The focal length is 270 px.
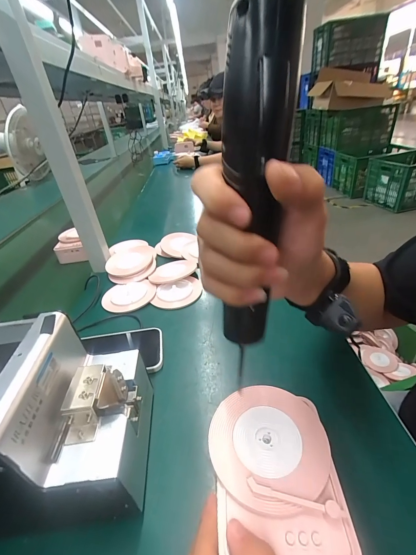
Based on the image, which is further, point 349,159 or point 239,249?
point 349,159

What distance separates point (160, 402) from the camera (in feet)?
1.085

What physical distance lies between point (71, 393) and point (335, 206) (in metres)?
2.531

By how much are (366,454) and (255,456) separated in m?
0.130

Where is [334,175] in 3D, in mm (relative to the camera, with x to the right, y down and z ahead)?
(1210, -974, 2547)

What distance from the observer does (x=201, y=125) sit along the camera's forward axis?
2.398m

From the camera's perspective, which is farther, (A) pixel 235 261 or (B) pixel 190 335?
(B) pixel 190 335

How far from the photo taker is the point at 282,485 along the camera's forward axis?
8.25 inches

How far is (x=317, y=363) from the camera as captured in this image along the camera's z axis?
1.149ft

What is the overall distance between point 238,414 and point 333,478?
0.289 ft

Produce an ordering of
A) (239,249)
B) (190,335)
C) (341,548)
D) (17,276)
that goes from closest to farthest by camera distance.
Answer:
(239,249) → (341,548) → (190,335) → (17,276)

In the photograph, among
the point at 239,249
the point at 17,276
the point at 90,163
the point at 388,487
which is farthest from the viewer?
the point at 90,163

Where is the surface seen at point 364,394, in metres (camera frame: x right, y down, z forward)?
(0.183, 0.137, 0.313)

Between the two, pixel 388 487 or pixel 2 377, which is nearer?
pixel 2 377

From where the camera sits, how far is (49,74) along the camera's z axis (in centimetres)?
59.4

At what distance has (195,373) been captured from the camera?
0.361 meters

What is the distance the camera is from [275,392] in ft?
0.893

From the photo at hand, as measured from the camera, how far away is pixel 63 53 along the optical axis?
58.2 cm

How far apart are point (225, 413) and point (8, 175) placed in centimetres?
215.9

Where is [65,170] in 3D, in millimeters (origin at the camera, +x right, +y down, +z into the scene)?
(-262, -196, 491)

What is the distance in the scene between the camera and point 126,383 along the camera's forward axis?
0.864 ft

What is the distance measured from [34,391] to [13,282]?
1.836 ft

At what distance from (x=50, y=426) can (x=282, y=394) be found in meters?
0.213
